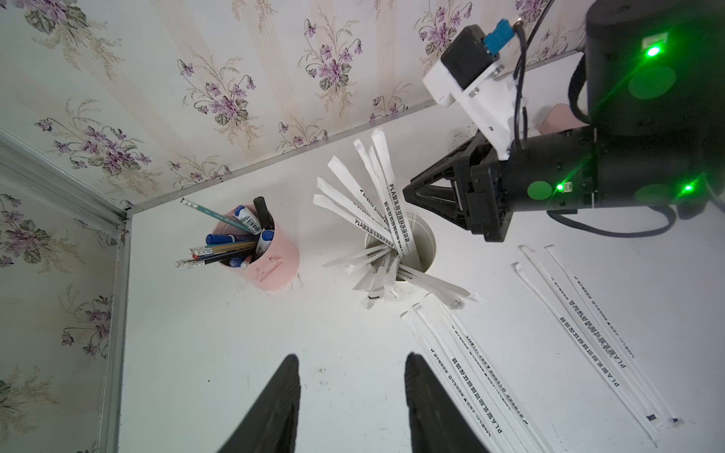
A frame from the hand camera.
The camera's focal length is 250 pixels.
From the camera, how far is the spot at pixel column 164, row 306? Tell me briefly. Answer: Close to 435 millimetres.
Which of the spot at pixel column 66, row 330 and the spot at pixel column 270, row 431 is the camera farther from? Answer in a sentence. Answer: That's the spot at pixel column 66, row 330.
How far back from the lens is the spot at pixel column 523, row 272? Tell me briefly. Answer: Roughly 406 millimetres from the viewpoint.
What is the distance between the camera and the spot at pixel column 248, row 286? Tell me briefly. Answer: Estimated at 438 millimetres.
How much distance separates the camera from the spot at pixel column 500, row 334? Tell me briefly. Answer: Roughly 371 millimetres.
Give the depth of the spot at pixel column 604, row 387 relative to the camera. Tell me briefly. Answer: Estimated at 333 millimetres.
Distance from the spot at pixel column 604, row 387 to the spot at pixel column 164, row 306? Tell me briefly. Answer: About 665 millimetres, straight-line.
